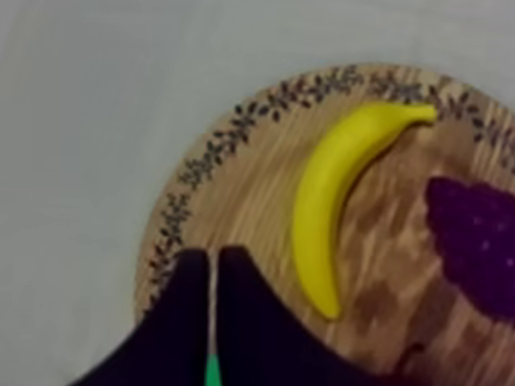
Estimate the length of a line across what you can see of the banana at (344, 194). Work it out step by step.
Physical size ≈ 13.6 cm
Opposite edges: (300, 284), (390, 102)
Size in the image = √((390 - 300)² + (284 - 102)²) = 203 px
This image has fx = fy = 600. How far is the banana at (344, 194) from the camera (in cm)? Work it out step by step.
Depth = focal length × physical size / size in the image = 600 × 13.6 / 203 = 40.2 cm
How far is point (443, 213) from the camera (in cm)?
35.1
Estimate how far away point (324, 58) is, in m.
0.44
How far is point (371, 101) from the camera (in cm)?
41.5
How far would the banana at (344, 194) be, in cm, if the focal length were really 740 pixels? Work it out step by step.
Depth = focal length × physical size / size in the image = 740 × 13.6 / 203 = 49.6 cm
